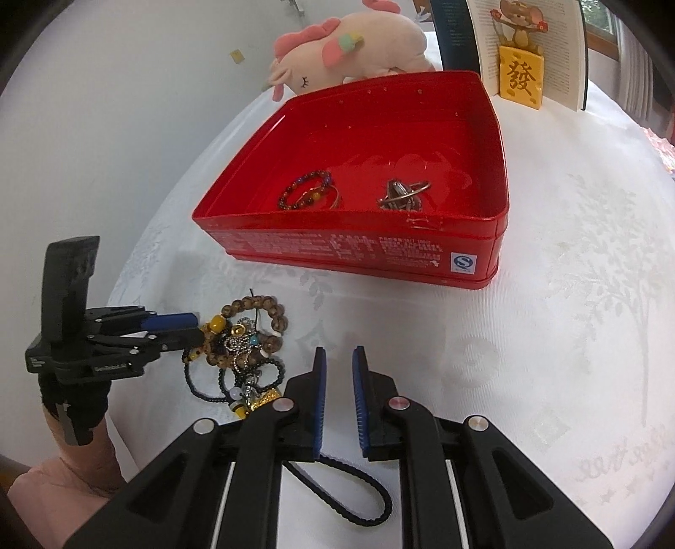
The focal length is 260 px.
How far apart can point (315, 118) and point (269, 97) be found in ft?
1.399

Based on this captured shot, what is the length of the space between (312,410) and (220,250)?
9.78 inches

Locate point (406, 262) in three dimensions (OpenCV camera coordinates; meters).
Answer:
(0.042, -0.015, 0.155)

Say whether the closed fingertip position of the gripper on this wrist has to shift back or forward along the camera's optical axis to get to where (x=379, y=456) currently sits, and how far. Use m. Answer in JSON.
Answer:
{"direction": "back", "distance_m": 0.064}

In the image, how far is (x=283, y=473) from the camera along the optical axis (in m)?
0.138

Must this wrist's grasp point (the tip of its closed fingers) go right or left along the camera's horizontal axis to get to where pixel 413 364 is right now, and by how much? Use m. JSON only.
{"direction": "right", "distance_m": 0.044}

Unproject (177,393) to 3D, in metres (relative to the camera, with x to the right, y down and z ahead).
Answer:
(-0.158, 0.105, 0.203)

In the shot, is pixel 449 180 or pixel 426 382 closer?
pixel 426 382

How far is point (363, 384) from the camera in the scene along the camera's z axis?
0.090m

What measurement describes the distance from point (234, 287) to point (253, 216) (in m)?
0.095

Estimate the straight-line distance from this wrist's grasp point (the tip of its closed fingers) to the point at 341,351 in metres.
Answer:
0.039

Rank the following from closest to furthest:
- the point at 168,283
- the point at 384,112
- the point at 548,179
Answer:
the point at 548,179 → the point at 384,112 → the point at 168,283

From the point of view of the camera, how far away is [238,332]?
198mm

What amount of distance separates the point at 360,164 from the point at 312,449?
0.265 meters

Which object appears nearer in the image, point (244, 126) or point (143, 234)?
point (143, 234)

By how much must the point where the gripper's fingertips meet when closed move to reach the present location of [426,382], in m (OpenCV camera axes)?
(0.051, 0.019, 0.010)

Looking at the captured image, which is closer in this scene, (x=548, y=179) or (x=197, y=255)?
(x=548, y=179)

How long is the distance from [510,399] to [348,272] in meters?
0.143

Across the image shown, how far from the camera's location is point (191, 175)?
19.04 inches

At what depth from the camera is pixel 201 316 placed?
0.237 metres

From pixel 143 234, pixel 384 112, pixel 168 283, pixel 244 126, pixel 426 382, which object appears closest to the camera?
pixel 426 382

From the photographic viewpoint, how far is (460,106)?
22.1 centimetres

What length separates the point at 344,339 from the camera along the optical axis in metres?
0.171

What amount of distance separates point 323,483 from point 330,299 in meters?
0.129

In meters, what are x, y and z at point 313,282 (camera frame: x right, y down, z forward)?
(-0.019, -0.003, 0.203)

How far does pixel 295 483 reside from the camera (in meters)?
0.132

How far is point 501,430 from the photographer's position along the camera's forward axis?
0.107 meters
